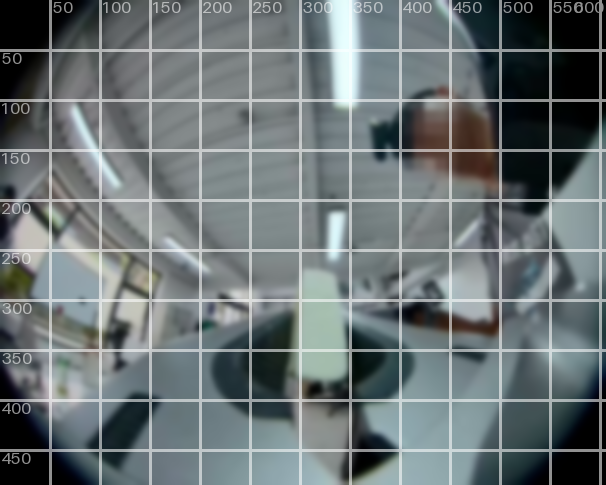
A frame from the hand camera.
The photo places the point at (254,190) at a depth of 5.5 feet.
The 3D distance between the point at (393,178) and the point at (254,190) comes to 5.9 feet.
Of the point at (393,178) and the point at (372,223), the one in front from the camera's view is the point at (393,178).
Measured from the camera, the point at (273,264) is 10.7 feet away.
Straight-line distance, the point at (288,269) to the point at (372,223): 7.3 feet.
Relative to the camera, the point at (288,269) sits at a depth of 11.6 feet.
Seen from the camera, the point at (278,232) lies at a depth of 7.8 feet.
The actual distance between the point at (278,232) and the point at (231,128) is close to 5.4 feet.
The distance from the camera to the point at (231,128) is 3.5 feet.
